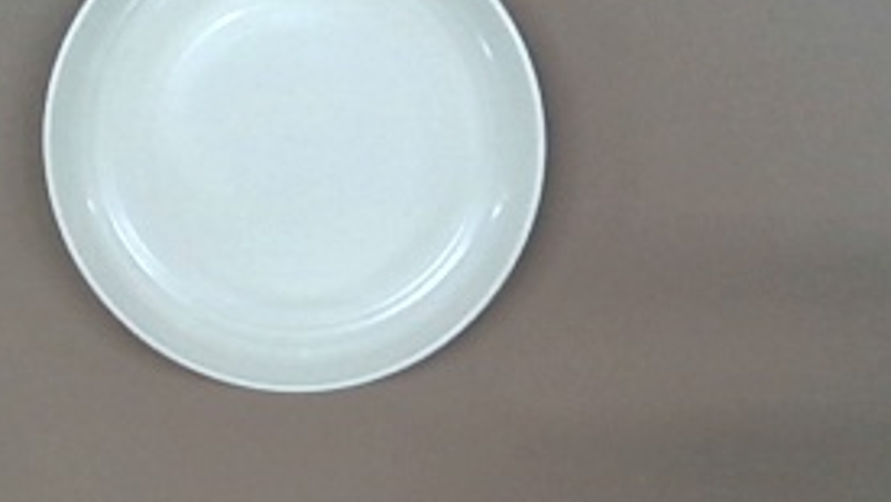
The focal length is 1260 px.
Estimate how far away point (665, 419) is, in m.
0.546
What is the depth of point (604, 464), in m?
0.550
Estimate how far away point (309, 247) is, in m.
0.524
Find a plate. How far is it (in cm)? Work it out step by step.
Position in the image: (299, 131)
Edge pixels: (46, 142), (542, 142)
Span in pixels = 542 - 46 = 496 px
Actual span ≈ 19.6 cm
Depth = focal length · actual span / span in pixels = 1260 · 19.6 / 496 = 49.8 cm
